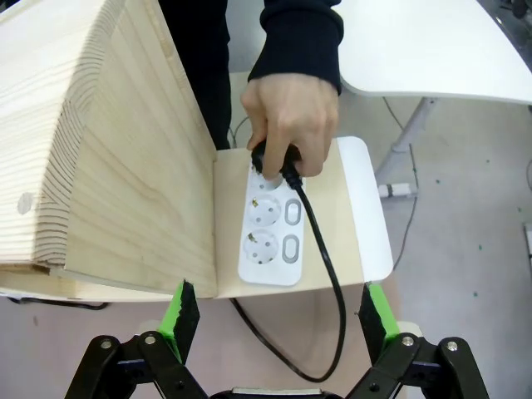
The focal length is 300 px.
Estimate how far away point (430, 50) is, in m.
0.56
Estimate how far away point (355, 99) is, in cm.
155.4
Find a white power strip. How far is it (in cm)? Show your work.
Position in the image: (270, 259)
Edges: (268, 284), (278, 179)
Apparent size = √((278 - 268)² + (284 - 179)²) = 105 px
Real size ≈ 12.2 cm
Depth = focal length × real size / apparent size = 300 × 12.2 / 105 = 34.9 cm
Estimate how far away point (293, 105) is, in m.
0.24
